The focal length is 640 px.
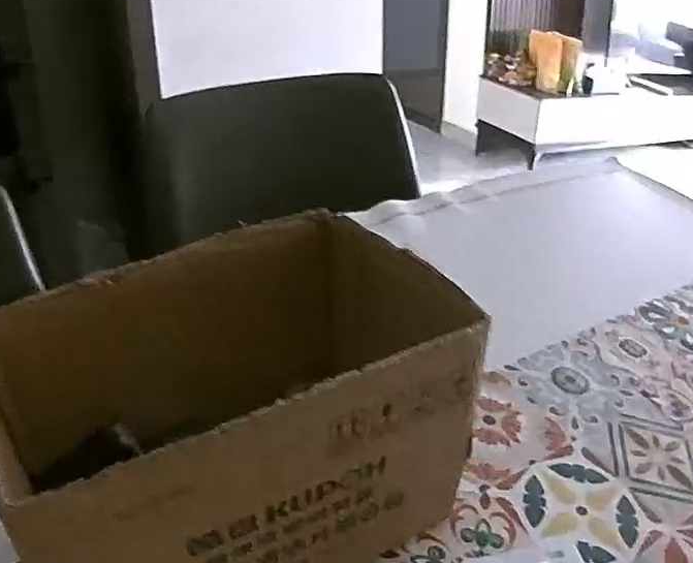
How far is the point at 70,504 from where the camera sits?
0.662ft

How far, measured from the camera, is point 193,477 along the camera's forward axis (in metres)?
0.23

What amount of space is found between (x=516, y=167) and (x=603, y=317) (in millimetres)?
2350

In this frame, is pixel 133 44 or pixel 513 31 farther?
pixel 513 31

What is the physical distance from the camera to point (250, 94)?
82.8cm

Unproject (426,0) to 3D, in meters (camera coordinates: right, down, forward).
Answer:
(0.468, -1.626, 3.382)

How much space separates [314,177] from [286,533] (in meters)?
0.65

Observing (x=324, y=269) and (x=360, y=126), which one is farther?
(x=360, y=126)

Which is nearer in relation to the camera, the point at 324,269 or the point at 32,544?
the point at 32,544

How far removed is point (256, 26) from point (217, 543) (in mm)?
1361

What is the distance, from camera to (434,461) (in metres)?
0.32

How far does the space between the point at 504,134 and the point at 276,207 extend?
7.294 ft

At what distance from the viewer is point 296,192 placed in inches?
33.91

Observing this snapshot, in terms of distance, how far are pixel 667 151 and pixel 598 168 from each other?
2786mm

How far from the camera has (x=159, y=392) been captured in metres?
0.38

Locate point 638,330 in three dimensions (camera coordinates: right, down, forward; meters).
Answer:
(0.278, 0.036, 0.560)

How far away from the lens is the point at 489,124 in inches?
113.86

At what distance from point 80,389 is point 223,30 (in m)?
1.21

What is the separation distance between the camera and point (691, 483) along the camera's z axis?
0.40 meters

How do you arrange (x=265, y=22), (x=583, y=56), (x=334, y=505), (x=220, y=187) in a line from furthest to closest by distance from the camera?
(x=583, y=56) → (x=265, y=22) → (x=220, y=187) → (x=334, y=505)

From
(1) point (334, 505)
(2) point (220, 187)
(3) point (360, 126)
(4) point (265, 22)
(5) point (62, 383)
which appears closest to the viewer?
(1) point (334, 505)

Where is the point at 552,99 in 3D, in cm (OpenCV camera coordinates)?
(87.5, -80.3, 255.9)

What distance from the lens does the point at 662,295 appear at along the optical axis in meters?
0.61
